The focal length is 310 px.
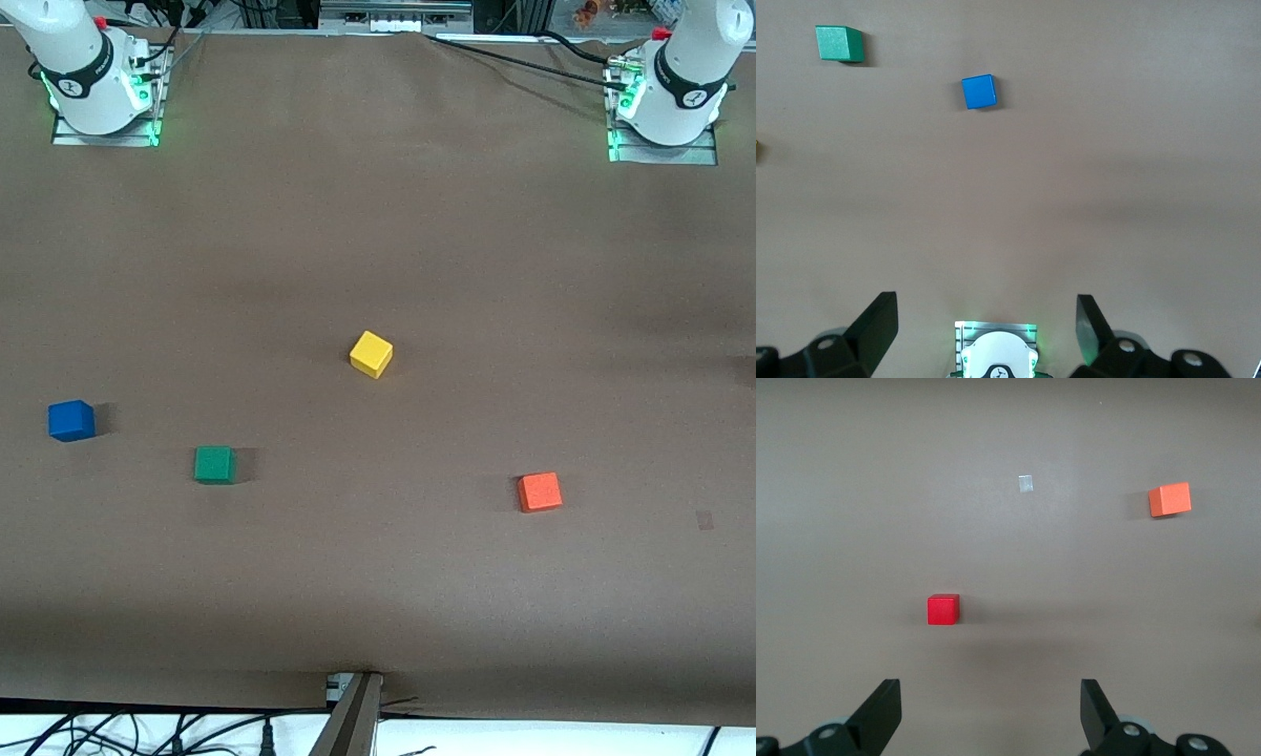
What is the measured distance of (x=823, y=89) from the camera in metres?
0.548

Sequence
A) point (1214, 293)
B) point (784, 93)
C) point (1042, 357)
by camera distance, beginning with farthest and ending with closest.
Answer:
1. point (1042, 357)
2. point (1214, 293)
3. point (784, 93)

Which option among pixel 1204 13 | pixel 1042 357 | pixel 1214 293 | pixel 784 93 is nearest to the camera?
pixel 1204 13

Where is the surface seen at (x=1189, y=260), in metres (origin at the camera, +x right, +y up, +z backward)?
(0.394, -0.154, -0.666)

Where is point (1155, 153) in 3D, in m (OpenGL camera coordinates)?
(0.280, 0.072, -0.586)

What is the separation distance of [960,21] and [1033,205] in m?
0.359

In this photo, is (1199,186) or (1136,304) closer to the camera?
(1199,186)

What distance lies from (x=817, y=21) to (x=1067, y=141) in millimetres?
481

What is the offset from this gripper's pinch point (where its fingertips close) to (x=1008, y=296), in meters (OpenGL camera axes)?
(0.005, -0.182, -0.534)

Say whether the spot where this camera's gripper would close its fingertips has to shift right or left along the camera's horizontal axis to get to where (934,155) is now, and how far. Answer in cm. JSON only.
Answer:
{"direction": "left", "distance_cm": 13.5}

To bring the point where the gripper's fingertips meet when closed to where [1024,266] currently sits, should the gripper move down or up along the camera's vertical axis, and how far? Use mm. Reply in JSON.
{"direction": "down", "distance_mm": 108}

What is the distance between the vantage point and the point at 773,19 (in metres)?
0.512

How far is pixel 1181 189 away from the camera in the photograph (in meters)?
0.610

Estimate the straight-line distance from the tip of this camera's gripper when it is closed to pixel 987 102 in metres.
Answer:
0.408

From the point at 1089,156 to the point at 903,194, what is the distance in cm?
37.6

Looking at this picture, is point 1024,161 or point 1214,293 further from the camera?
point 1214,293

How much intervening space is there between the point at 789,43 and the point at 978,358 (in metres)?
0.720

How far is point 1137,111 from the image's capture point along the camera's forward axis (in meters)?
0.560

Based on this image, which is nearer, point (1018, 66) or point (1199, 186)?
point (1018, 66)

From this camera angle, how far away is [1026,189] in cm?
61.1

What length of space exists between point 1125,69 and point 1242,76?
8.34 inches

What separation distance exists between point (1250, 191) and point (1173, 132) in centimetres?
21.3

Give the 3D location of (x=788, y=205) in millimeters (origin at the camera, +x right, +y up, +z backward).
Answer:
(-458, -31, -625)

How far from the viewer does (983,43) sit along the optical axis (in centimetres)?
52.3

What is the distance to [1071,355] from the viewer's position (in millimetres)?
759

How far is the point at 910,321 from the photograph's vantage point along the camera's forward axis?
724 mm

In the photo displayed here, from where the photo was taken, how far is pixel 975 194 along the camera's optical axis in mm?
615
